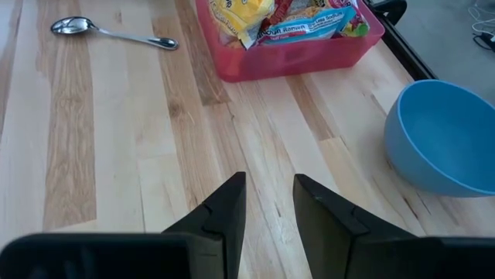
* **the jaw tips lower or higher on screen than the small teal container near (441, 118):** lower
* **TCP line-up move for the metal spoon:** left 26.0 cm, then up 8.5 cm
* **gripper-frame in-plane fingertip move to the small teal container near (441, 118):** right 25.3 cm, then down 3.7 cm
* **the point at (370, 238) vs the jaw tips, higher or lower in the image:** lower
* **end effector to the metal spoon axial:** 29.7 cm
